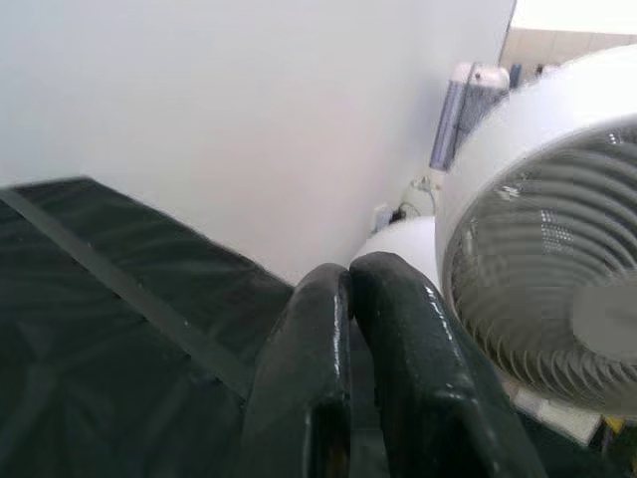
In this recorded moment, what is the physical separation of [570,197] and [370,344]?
0.201 meters

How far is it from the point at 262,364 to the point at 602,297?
24.3 centimetres

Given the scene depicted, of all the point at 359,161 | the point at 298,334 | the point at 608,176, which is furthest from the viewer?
the point at 359,161

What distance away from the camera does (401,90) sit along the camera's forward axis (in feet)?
2.889

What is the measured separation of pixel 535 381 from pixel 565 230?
11.4 centimetres

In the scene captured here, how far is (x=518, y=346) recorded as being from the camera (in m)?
0.278

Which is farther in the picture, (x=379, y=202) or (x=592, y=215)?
(x=379, y=202)

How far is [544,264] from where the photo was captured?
0.248m

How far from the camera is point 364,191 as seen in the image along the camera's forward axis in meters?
0.913

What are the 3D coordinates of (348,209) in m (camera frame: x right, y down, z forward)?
(0.073, -0.053, 0.893)

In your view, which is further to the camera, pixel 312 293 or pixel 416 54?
pixel 416 54

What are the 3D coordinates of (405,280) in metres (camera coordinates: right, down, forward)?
(0.017, 0.009, 0.077)

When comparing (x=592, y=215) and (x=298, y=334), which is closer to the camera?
(x=298, y=334)

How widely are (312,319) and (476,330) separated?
0.251 m

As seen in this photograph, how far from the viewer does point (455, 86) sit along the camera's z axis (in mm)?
968

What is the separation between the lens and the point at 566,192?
0.220 m

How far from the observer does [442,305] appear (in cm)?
7.2

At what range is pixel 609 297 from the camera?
0.229 metres

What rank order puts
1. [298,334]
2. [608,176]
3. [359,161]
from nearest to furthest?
[298,334] < [608,176] < [359,161]

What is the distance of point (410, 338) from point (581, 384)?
10.50 inches

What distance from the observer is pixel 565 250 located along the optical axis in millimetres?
240

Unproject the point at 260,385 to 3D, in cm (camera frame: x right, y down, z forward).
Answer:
(-0.9, 2.4, 6.2)
